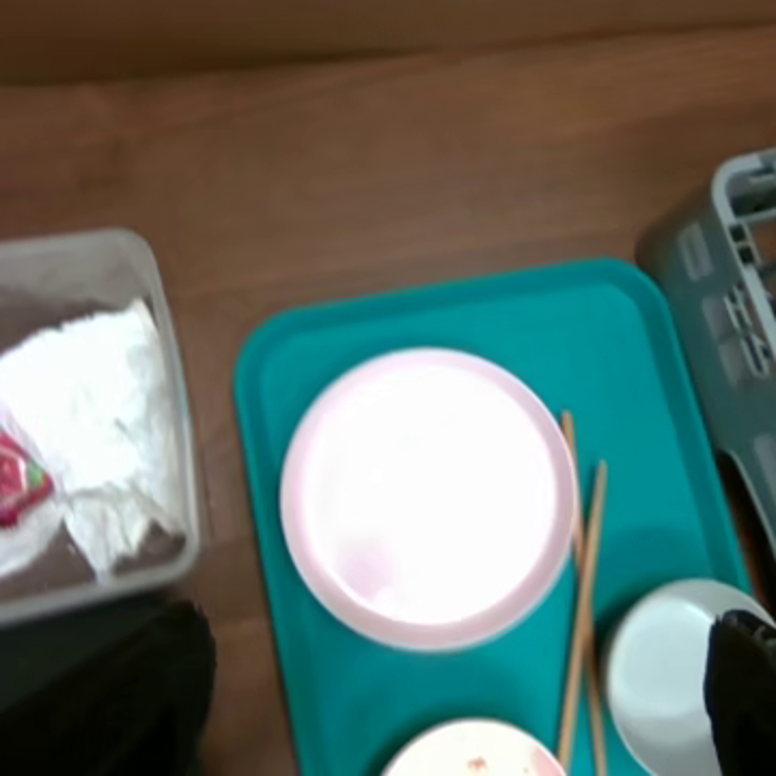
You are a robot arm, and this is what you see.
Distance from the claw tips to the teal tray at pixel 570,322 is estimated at 42.0 centimeters.
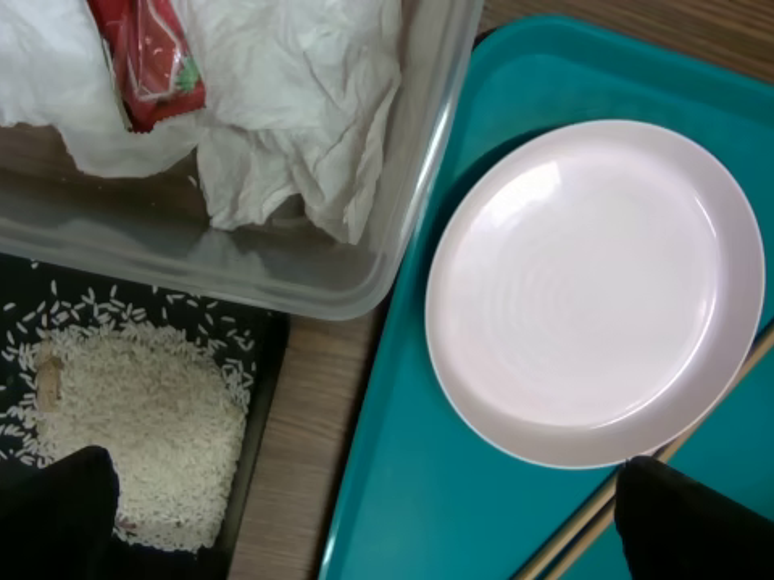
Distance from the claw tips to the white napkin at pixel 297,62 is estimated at 19.0 centimeters.
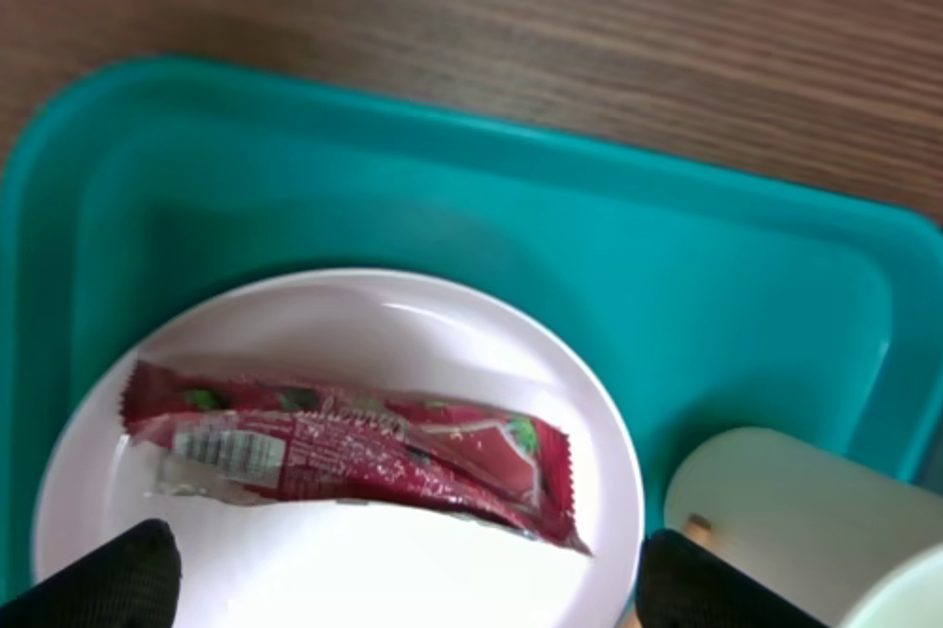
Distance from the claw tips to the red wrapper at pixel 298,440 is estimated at 7.0 centimeters.
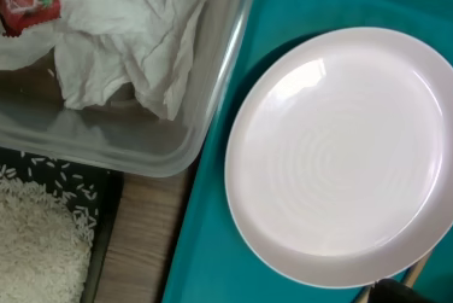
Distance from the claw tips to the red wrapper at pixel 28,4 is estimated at 19.2 centimeters.
